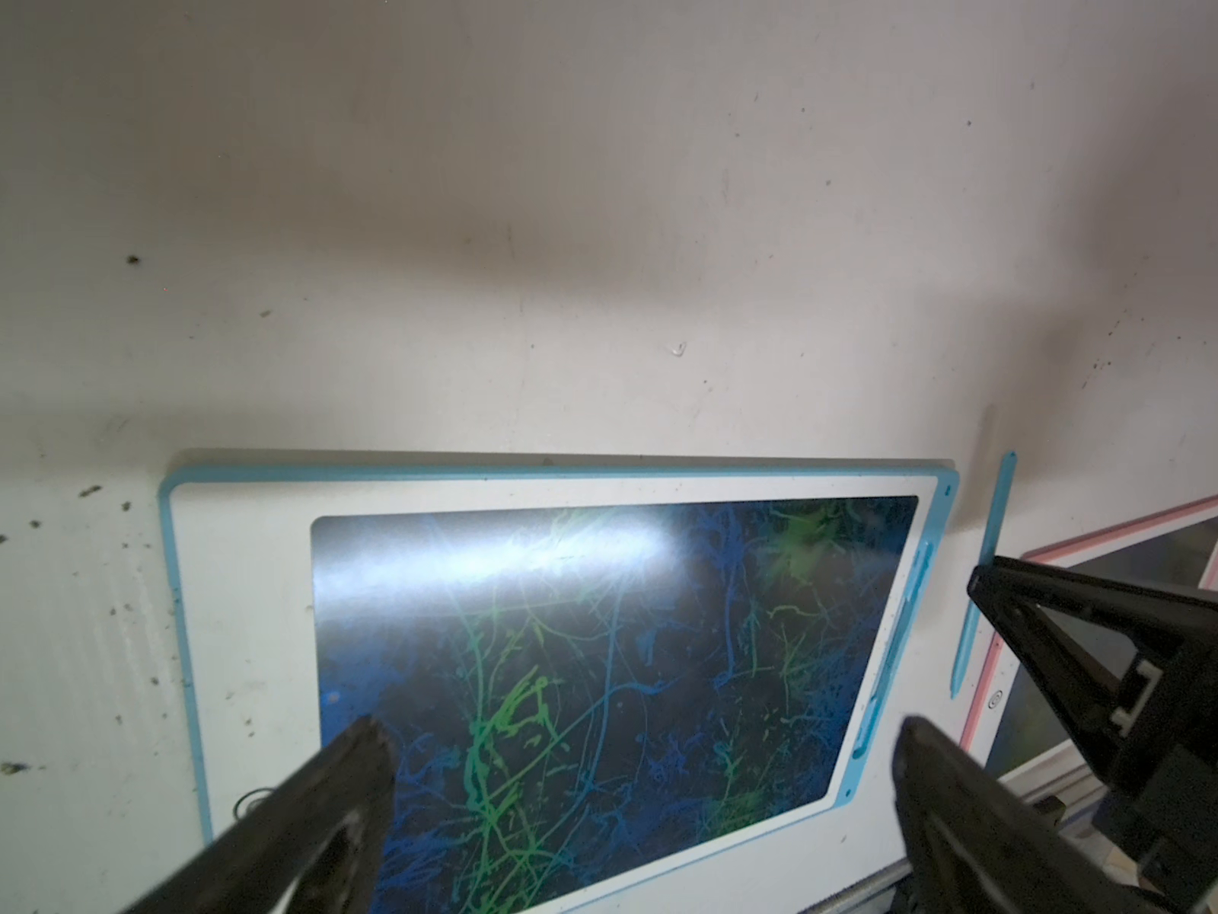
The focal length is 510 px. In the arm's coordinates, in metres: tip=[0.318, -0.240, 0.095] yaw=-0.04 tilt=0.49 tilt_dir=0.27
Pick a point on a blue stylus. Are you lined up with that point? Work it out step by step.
Blue stylus: pixel (1008, 461)
Spot straight below the gripper: (530, 549)
Offset right in the picture ≈ 0.242 m
Offset up in the picture ≈ -0.009 m, after correcting for the viewing angle (in raw pixels, the point is above the landing spot)
Picture right, in the arm's axes = (cos(yaw), sin(yaw)) = (cos(-0.04), sin(-0.04)) = (0.999, -0.040)
Picture up, in the arm's axes = (-sin(yaw), cos(yaw)) = (0.040, 0.999)
Move = offset right × picture right + offset up × picture up = 0.242 × (0.999, -0.040) + (-0.009) × (0.040, 0.999) = (0.241, -0.019) m
Goal = tip + move = (0.318, -0.240) + (0.241, -0.019) = (0.559, -0.259) m
Distance to move = √(0.241² + (-0.019)²) = 0.242 m
Lined up (within 0.02 m)? 0.242 ≥ 0.02, so no
